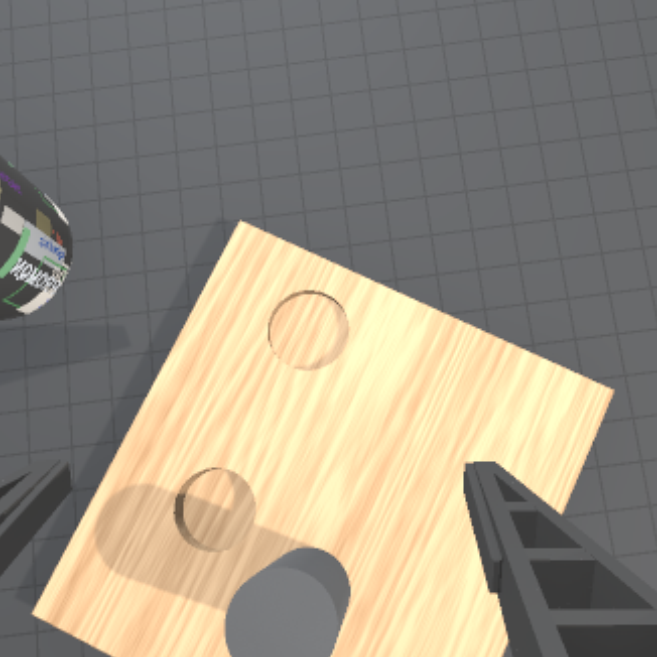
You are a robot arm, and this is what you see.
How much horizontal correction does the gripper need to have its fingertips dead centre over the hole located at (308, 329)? 6 centimeters.
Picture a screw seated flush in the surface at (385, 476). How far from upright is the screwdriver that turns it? 0 degrees.
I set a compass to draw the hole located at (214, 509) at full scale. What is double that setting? 3 centimeters.
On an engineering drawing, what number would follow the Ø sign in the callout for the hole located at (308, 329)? 3 centimeters.
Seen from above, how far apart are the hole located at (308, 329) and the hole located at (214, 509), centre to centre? 8 centimeters.
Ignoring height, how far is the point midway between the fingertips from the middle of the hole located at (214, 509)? 4 centimeters.
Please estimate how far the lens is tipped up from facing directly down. 13 degrees.
